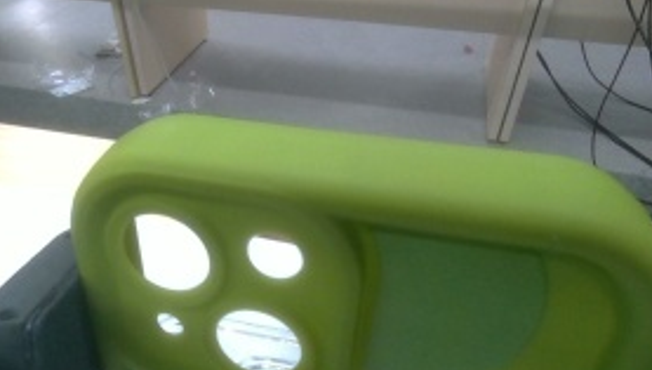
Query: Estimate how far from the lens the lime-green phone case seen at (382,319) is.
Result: 7.1cm.
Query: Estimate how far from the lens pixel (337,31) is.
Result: 221.0cm.
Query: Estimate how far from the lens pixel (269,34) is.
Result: 217.6cm.
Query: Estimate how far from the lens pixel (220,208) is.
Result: 6.8cm.
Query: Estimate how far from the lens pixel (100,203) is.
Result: 6.9cm.
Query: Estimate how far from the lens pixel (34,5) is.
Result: 238.8cm.
